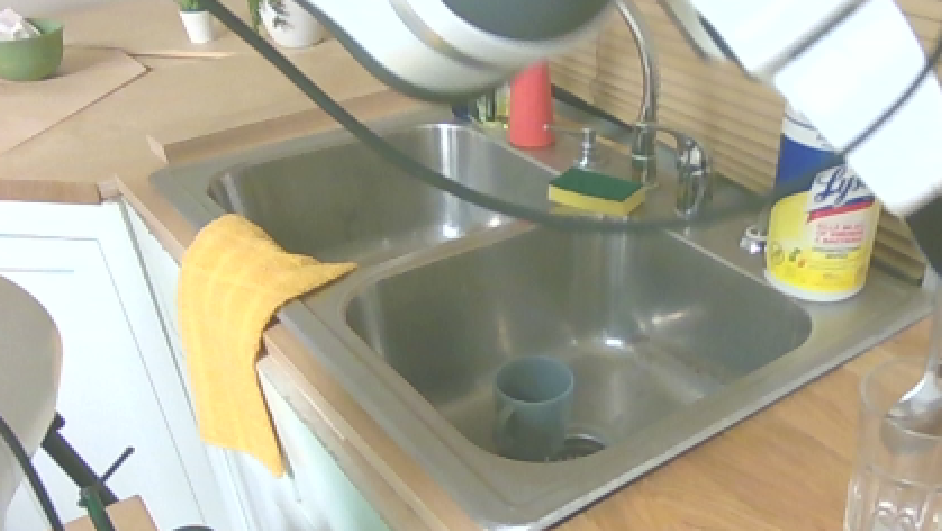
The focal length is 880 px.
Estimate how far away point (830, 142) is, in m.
0.334
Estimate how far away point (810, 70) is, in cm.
32.5
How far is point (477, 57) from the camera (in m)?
0.354
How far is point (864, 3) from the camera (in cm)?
31.8
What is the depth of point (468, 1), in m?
0.306
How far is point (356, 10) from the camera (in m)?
0.375
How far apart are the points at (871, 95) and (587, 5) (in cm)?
10.8
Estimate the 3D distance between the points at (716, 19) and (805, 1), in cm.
3.6
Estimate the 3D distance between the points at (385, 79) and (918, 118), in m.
0.237
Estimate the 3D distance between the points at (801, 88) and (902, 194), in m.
0.058
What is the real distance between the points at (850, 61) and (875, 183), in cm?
4.6
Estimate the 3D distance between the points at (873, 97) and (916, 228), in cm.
12.9
